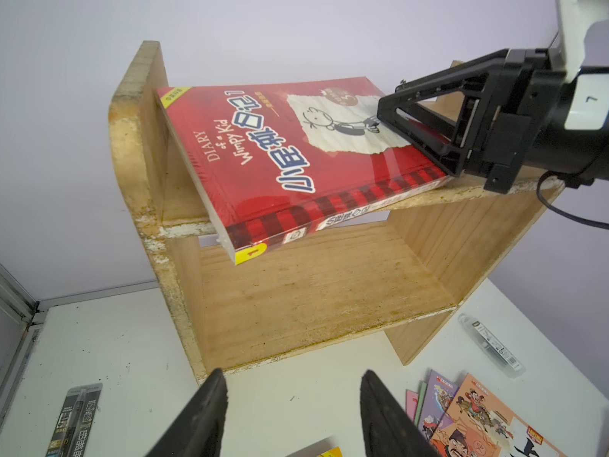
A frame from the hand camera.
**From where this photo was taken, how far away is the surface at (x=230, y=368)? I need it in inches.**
~11.9 in

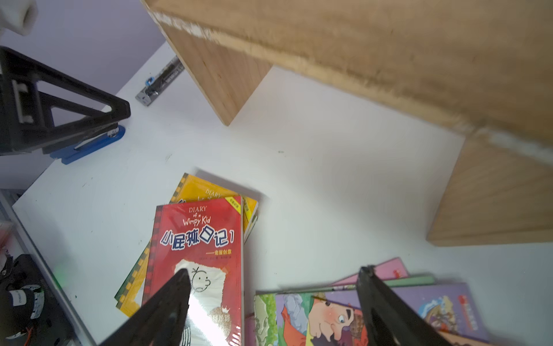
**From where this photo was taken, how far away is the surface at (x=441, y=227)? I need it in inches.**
~9.5 in

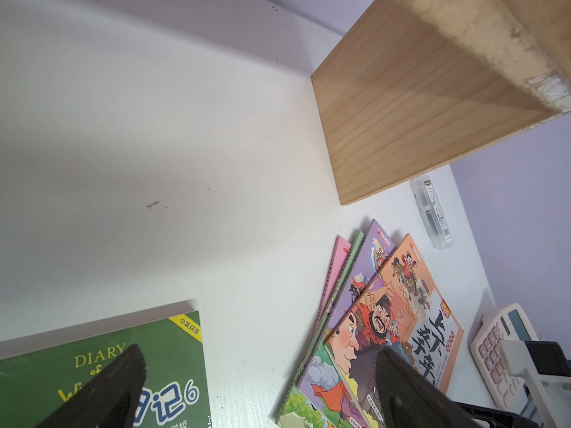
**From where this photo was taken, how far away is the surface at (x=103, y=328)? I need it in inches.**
~6.4 in

